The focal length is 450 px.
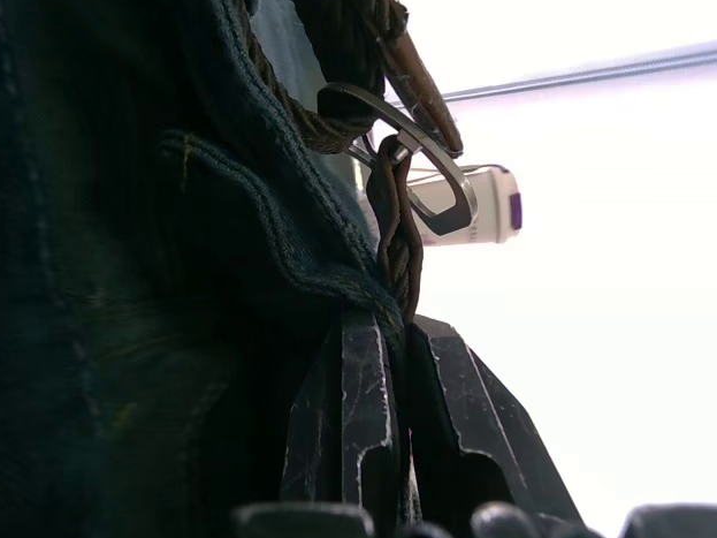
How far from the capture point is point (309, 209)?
0.300ft

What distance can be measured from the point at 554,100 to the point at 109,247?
0.79m

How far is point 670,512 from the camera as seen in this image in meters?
0.05

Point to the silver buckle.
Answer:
[412, 166]

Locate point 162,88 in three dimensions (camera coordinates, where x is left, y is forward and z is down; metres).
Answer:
(0.040, 0.091, -0.037)

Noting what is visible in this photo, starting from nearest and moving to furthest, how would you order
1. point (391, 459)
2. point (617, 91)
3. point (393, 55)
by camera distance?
point (391, 459)
point (393, 55)
point (617, 91)

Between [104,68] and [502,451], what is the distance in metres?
0.10

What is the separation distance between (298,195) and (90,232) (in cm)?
3.9

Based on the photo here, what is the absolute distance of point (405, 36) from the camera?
10.2 centimetres

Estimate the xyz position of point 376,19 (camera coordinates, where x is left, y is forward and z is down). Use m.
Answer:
(-0.004, 0.100, -0.056)

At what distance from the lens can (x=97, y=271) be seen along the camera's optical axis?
0.08 m

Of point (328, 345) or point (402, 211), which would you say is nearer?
point (328, 345)

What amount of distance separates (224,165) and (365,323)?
0.132 ft

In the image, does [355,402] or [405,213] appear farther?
[405,213]

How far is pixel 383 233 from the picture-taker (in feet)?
0.33

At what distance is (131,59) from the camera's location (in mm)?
88

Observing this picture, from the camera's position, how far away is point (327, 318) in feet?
0.30

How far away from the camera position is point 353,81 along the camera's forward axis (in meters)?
0.11
